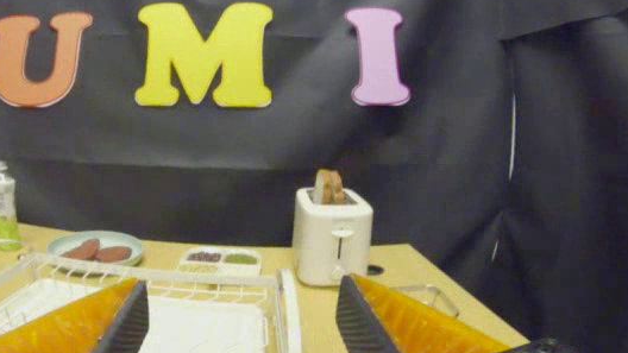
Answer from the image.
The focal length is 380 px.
Camera distance of the surface at (495, 23)? A rough figure will do.
=> Roughly 98 centimeters.
How far from the camera would you say the surface at (296, 52) is? A rough figure will do.
=> 92 centimeters.
Now find how far the surface at (16, 95) is from the surface at (495, 23). A rough figure will do.
=> It comes to 140 centimeters.
